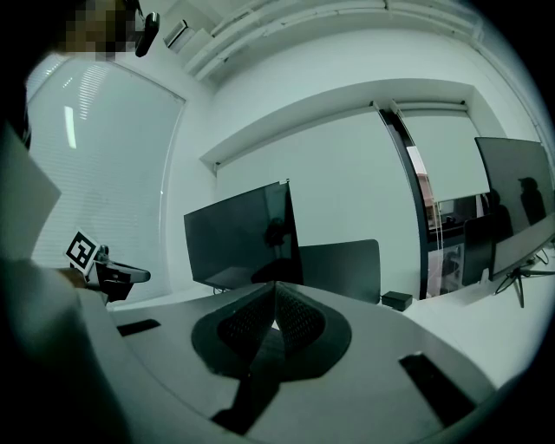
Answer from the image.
How far does point [247, 225] lie from the point of view of this shot? Use centimeters. Round it. Answer in JSON.
=> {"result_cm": 41}
Tell me which of point [169, 199] and point [189, 115] is more distant from the lens. Answer in JSON.
=> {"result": "point [189, 115]"}
How far is point [169, 199] located from point [209, 146]? Use centimeters. Round it. Answer in JSON.
=> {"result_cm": 50}
